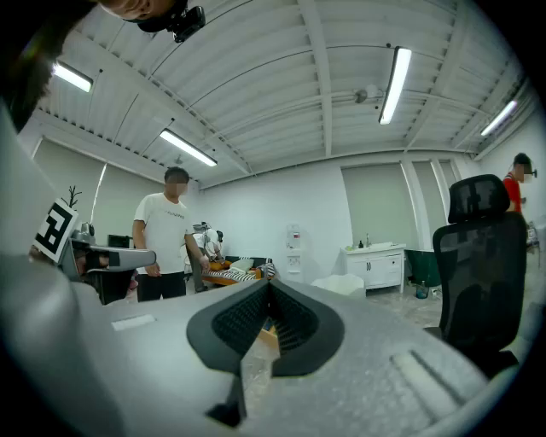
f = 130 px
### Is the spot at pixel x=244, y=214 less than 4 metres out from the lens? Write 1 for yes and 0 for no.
1

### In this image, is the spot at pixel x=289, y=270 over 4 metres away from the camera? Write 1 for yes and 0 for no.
0

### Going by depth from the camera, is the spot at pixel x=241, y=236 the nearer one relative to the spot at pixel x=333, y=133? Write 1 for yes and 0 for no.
0

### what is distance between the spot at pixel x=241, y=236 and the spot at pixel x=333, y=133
2.90 metres

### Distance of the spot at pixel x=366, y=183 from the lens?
2.25 metres

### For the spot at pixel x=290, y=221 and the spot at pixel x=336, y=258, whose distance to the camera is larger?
the spot at pixel x=290, y=221

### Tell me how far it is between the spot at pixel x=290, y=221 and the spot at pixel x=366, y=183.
1.79 metres

